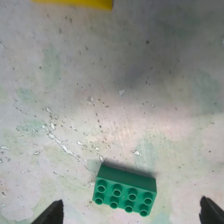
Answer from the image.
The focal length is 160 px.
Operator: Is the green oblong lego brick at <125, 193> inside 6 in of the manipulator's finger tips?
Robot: Yes.
